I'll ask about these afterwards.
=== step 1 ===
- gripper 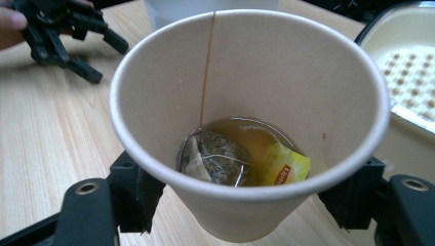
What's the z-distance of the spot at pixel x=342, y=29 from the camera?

0.402 metres

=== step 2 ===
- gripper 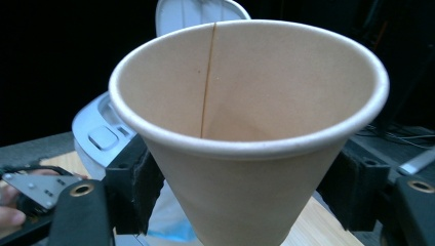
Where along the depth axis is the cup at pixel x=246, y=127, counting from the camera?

0.132 metres

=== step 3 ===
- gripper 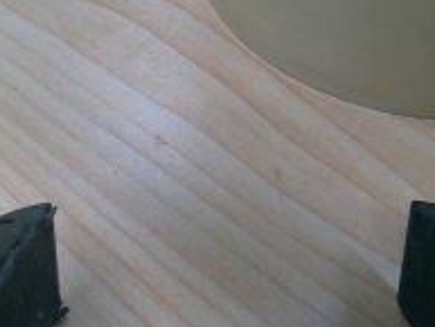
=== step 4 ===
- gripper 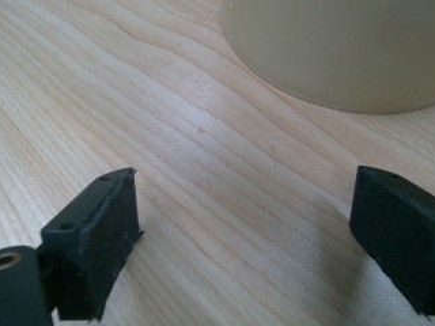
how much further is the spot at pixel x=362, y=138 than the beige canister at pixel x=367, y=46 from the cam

0.021 metres

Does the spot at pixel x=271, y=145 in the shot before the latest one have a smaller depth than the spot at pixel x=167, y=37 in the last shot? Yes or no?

yes

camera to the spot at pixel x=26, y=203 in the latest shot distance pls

0.107 metres

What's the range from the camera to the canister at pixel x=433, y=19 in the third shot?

0.108 metres

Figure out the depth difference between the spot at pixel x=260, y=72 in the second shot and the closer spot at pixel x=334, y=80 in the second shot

0.023 metres

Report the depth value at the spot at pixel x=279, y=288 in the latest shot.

0.092 metres

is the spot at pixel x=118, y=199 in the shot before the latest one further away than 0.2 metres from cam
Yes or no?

no

